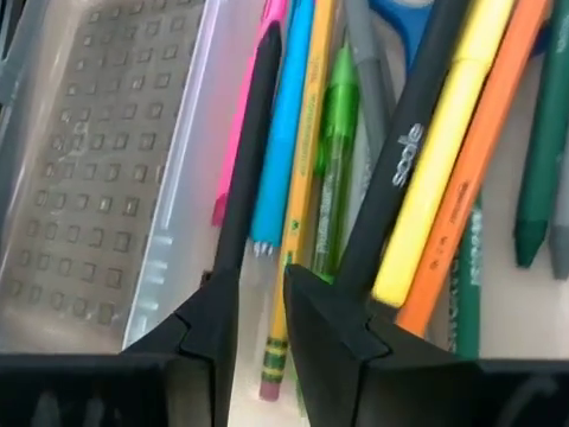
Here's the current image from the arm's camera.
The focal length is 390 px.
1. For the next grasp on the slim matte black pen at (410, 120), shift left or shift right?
right
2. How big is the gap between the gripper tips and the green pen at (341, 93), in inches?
around 2.9in
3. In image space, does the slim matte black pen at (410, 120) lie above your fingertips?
yes
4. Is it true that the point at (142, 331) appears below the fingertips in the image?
yes
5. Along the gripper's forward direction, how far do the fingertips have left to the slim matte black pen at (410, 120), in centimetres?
around 1.9cm
